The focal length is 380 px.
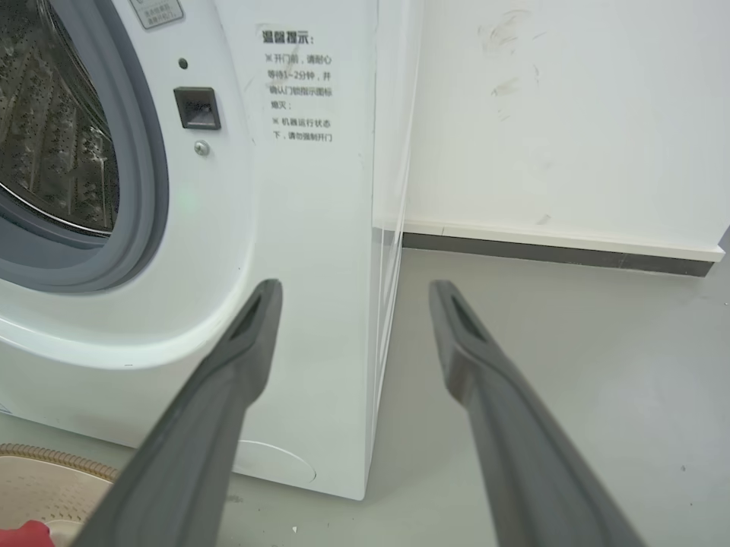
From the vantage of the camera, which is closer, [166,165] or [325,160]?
[325,160]

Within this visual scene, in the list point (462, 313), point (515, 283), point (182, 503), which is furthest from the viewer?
point (515, 283)

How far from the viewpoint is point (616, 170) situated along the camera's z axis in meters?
0.733

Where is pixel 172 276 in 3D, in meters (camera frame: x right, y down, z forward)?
(-0.154, 0.002, 0.292)

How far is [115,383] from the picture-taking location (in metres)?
0.379

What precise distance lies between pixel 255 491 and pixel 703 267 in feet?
3.237

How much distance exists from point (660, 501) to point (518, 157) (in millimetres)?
599

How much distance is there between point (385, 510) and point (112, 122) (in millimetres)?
507

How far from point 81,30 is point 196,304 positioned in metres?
0.196

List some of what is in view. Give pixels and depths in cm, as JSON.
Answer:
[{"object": "machine", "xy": [292, 229], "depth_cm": 21.7}, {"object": "dark skirting", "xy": [549, 254], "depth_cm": 86.7}]

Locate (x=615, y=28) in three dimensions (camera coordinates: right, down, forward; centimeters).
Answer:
(40.5, -39.7, 60.1)

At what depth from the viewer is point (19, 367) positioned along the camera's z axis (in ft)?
1.332

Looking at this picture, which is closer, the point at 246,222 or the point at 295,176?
the point at 295,176

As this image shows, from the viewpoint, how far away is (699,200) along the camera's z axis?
737mm

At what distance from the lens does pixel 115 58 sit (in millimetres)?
189

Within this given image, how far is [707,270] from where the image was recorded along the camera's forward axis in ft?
2.718

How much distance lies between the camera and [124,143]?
219 mm

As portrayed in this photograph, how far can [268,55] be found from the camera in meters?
0.161
